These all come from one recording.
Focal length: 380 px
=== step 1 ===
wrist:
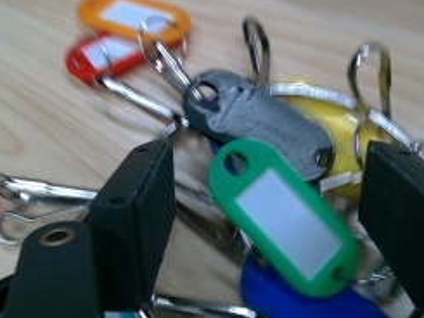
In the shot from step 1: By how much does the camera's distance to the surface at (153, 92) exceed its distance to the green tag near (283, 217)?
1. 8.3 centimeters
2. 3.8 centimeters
2
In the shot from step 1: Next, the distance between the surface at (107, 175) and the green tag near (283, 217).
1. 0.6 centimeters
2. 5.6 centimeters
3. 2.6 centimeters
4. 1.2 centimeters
2
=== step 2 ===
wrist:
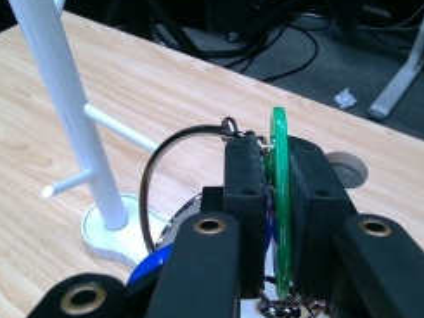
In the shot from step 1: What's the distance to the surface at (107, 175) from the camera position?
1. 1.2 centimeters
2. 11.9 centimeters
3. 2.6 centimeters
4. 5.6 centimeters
2
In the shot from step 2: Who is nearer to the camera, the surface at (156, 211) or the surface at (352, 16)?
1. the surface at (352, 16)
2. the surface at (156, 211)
2
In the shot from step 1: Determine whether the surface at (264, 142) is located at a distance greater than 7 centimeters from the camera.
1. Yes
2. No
1
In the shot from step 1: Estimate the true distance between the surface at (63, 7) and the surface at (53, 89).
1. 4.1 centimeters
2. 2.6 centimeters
1
